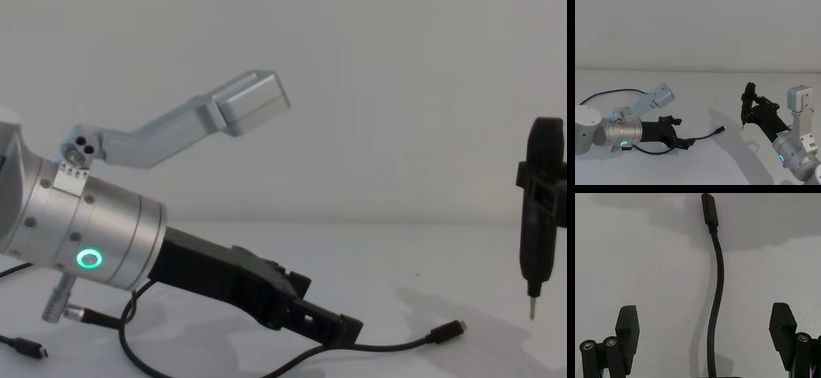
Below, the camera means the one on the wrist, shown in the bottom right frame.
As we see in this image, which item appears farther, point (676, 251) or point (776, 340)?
point (676, 251)

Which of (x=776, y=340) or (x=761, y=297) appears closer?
(x=776, y=340)

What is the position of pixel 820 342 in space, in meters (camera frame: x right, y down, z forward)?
(0.061, 0.029, 0.149)

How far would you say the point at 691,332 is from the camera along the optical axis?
229 mm

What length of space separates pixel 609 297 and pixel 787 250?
0.513ft

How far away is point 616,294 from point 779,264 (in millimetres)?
138

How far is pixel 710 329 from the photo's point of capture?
0.221m

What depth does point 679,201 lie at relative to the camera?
28.6 cm

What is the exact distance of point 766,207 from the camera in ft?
0.926

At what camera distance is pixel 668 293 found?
0.243 m

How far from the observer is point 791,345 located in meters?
0.153

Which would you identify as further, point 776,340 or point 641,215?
point 641,215

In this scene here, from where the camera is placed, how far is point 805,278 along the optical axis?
0.816 ft

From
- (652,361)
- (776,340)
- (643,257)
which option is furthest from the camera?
(643,257)

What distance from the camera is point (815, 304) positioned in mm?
237

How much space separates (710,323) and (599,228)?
0.450 ft

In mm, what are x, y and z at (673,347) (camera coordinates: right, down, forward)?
(-19, 47, 223)

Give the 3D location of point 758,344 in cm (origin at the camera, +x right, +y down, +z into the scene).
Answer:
(4.5, 4.4, 22.3)

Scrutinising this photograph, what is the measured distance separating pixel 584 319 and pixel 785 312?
15.4cm

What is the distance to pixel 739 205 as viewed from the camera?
284mm

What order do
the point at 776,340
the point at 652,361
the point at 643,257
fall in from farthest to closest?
1. the point at 643,257
2. the point at 652,361
3. the point at 776,340

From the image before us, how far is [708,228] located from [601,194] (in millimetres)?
111

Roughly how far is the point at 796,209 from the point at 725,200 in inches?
2.64
